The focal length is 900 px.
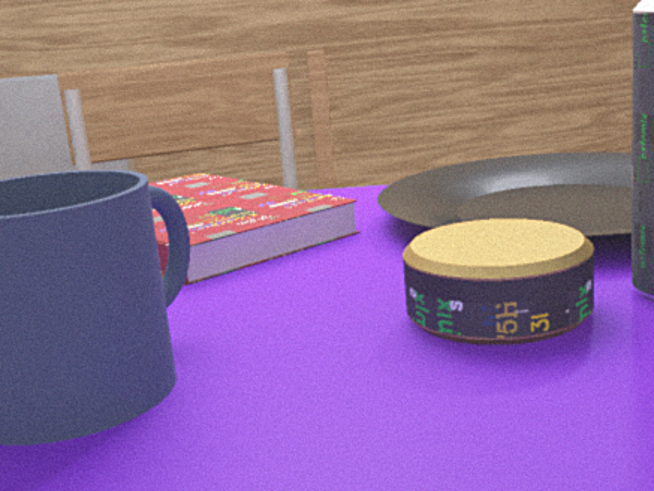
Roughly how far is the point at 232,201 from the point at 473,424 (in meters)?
0.321

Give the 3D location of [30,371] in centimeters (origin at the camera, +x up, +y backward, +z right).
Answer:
(-4.4, -31.8, -10.4)

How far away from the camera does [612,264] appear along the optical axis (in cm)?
46.4

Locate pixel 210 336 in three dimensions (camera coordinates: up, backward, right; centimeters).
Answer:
(-4.2, -41.6, -5.4)

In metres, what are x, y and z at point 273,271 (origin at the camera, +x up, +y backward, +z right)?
(-0.015, -0.507, -0.030)

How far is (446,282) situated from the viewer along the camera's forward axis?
0.371 m

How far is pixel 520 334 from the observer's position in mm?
367

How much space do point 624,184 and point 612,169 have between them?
0.026m

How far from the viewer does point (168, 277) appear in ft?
1.340

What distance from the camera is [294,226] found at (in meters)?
0.539

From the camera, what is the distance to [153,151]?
168.0cm

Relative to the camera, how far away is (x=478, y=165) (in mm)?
673

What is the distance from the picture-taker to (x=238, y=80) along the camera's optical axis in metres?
1.693

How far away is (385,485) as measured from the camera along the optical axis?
0.901 ft

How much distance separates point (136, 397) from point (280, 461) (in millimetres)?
72

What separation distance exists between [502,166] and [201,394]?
38.3cm
